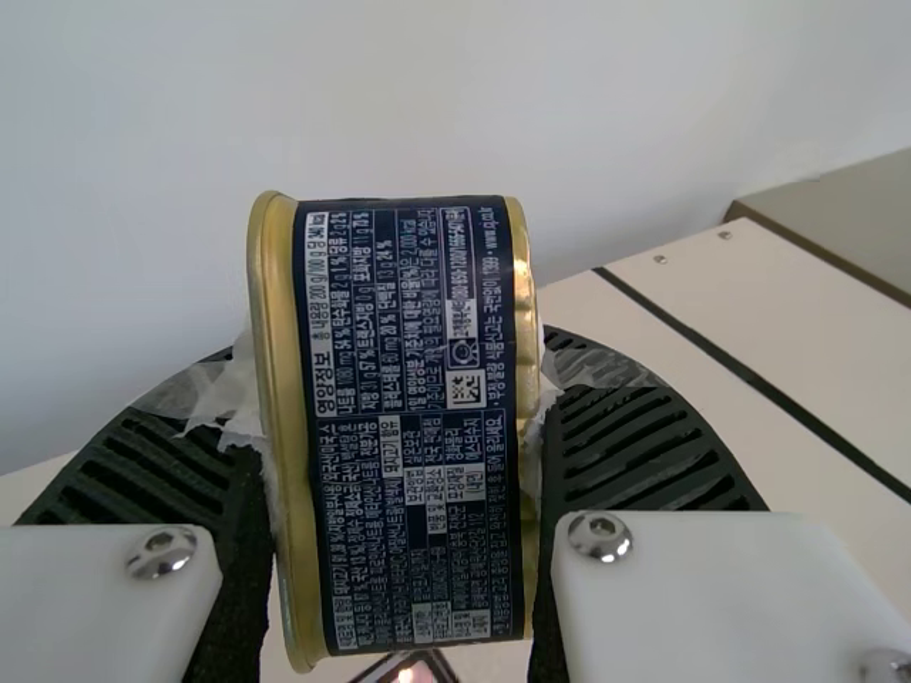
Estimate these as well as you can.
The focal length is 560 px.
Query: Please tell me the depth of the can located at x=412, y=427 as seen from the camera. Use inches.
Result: Roughly 3.8 in from the viewpoint.
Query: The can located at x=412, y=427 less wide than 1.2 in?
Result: no
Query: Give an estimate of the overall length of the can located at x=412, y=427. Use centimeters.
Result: Somewhere around 8.2 cm.
